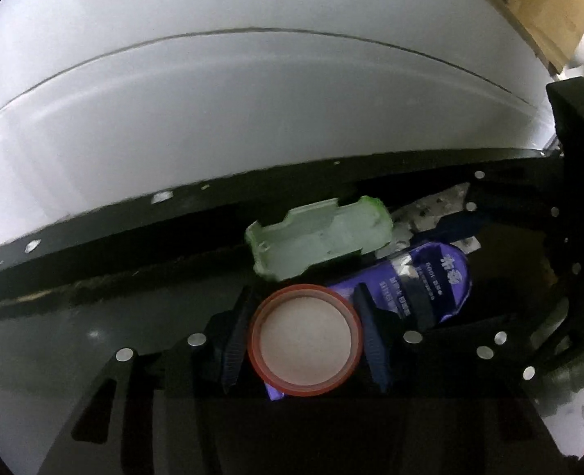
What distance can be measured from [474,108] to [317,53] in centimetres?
14.5

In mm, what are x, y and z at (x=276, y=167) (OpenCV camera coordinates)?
(-8, -37, 131)

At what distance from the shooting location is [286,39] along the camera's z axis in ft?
0.24

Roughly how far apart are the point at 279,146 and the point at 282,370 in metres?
0.11

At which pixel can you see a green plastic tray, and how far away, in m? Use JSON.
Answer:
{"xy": [321, 240], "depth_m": 0.132}

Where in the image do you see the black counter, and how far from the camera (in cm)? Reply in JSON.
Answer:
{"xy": [96, 331], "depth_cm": 10.4}

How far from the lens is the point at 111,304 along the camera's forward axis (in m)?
0.12

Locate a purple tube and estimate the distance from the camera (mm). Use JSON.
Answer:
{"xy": [432, 286], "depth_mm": 127}

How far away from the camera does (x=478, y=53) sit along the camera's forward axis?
0.09 metres

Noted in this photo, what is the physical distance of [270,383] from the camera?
0.10 metres

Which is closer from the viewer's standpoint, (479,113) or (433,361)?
(433,361)

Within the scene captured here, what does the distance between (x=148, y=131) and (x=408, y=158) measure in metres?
0.16

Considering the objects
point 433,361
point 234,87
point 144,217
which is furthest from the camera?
point 144,217

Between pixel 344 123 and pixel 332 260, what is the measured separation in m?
0.07

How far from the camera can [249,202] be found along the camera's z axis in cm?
12.3

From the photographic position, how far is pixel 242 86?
0.279 feet

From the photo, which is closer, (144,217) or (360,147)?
(144,217)

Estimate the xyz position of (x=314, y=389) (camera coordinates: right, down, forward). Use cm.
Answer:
(0.9, 6.5, 9.4)

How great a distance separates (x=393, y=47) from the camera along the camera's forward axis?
0.277ft

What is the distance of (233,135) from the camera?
0.10 m

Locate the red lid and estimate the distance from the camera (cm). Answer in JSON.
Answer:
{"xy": [305, 339], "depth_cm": 10.4}
